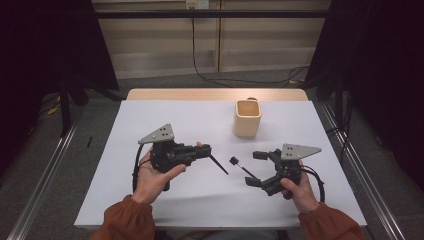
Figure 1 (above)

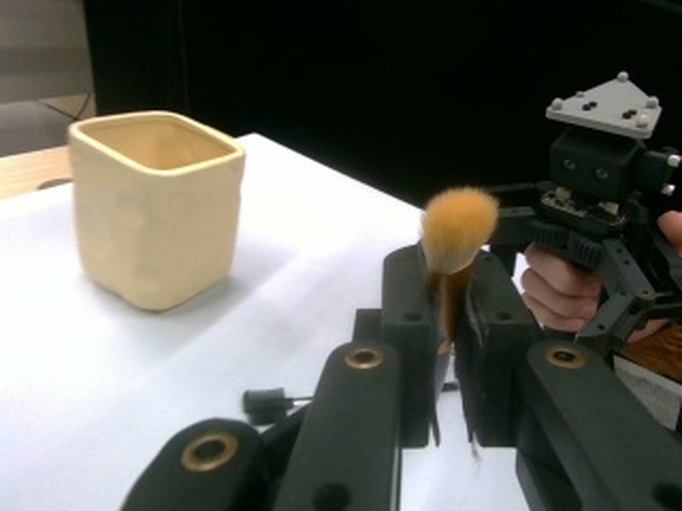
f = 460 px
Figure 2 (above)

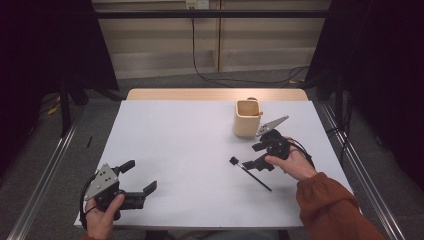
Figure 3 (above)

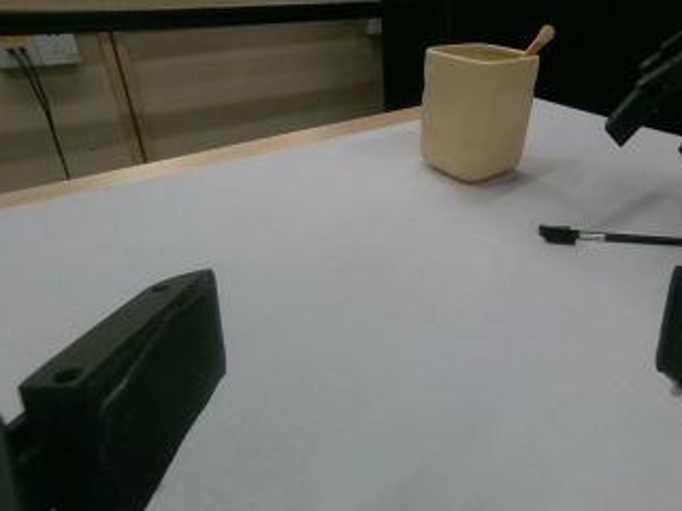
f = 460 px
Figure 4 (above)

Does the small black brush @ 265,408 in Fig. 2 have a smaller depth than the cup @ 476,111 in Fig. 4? yes
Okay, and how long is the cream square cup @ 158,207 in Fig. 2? 0.139 m
